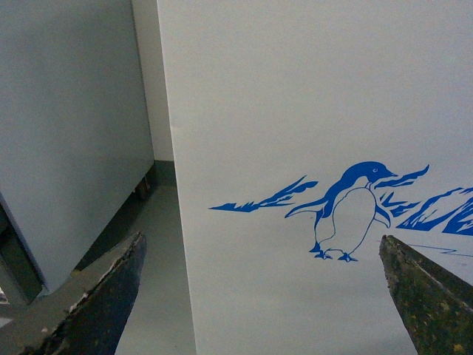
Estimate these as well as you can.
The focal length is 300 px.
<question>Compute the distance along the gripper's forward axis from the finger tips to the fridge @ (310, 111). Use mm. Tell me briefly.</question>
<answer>The fridge @ (310, 111) lies ahead of the gripper tips, along the gripper axis, by 175 mm.</answer>
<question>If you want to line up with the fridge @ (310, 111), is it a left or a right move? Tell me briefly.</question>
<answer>From the hand's current position, the fridge @ (310, 111) is to the right.</answer>
